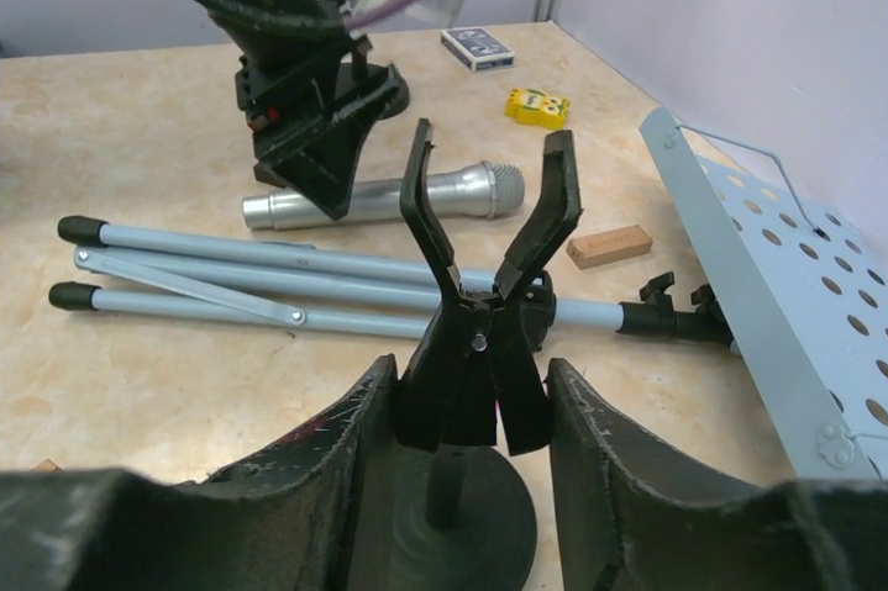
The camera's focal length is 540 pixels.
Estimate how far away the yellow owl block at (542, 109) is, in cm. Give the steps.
True size ≈ 7.0 cm
Edge pixels: (507, 101), (566, 116)
Size in the image = √((566 - 507)² + (116 - 101)²) = 61 px
Depth = focal length · true size / size in the image = 540 · 7.0 / 61 = 62.0 cm
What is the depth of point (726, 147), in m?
0.649
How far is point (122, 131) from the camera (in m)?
0.500
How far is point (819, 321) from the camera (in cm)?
38.2
